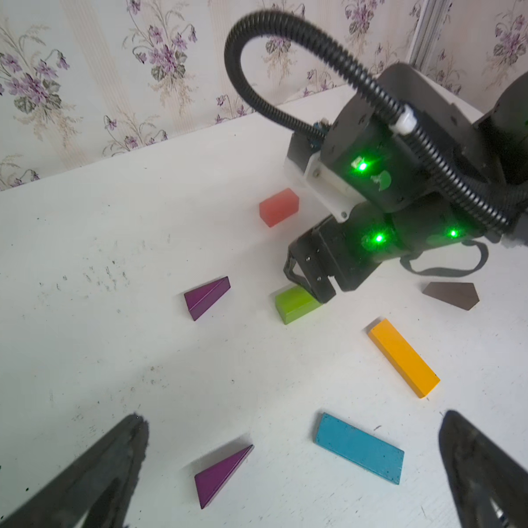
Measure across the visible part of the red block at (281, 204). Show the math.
Real size ≈ 6.7 cm
Edge pixels: (261, 217), (297, 196)
Size in pixels = √((297 − 261)² + (217 − 196)²) = 42 px
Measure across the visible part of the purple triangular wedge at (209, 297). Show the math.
Real size ≈ 5.7 cm
Edge pixels: (188, 307), (227, 290)
Size in pixels = √((227 − 188)² + (307 − 290)²) = 43 px
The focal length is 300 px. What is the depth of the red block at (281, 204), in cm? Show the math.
Depth = focal length × real size ÷ size in pixels = 300 × 6.7 ÷ 42 = 47.9 cm
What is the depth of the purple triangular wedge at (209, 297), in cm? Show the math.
Depth = focal length × real size ÷ size in pixels = 300 × 5.7 ÷ 43 = 39.8 cm
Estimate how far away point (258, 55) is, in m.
0.610
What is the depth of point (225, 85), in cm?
61.0
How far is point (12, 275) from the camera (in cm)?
40.9
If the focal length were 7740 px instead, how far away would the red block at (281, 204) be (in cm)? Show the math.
Depth = focal length × real size ÷ size in pixels = 7740 × 6.7 ÷ 42 = 1234.7 cm
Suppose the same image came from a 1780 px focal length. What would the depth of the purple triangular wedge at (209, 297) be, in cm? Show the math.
Depth = focal length × real size ÷ size in pixels = 1780 × 5.7 ÷ 43 = 236.0 cm
